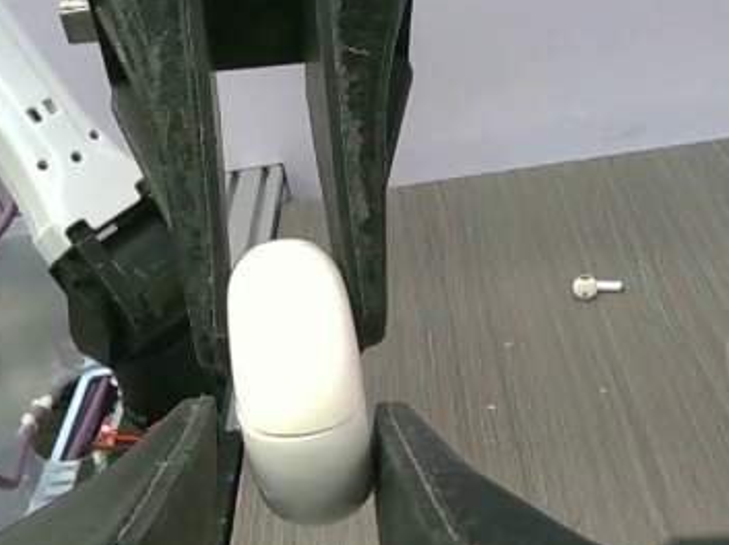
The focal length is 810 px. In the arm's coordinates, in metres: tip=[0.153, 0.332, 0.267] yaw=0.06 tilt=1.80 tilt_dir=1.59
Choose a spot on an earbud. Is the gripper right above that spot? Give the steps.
Earbud: at (300, 397)
Going straight down, the gripper lands at: (293, 416)
Offset right in the image ≈ 0.005 m
Offset up in the image ≈ -0.018 m (as if seen from straight overhead; perspective puts the point's pixel above the landing spot)
Image right, in the arm's axes = (cos(yaw), sin(yaw)) = (cos(0.06), sin(0.06)) = (0.998, 0.060)
Image up, in the arm's axes = (-sin(yaw), cos(yaw)) = (-0.060, 0.998)
Move = offset right · image right + offset up · image up = 0.005 · (0.998, 0.060) + (-0.018) · (-0.060, 0.998) = (0.006, -0.018) m
Goal = tip + move = (0.153, 0.332) + (0.006, -0.018) = (0.159, 0.314) m
Distance to move = √(0.006² + (-0.018)²) = 0.019 m
Lined up (within 0.02 m)? 0.019 < 0.02, so yes
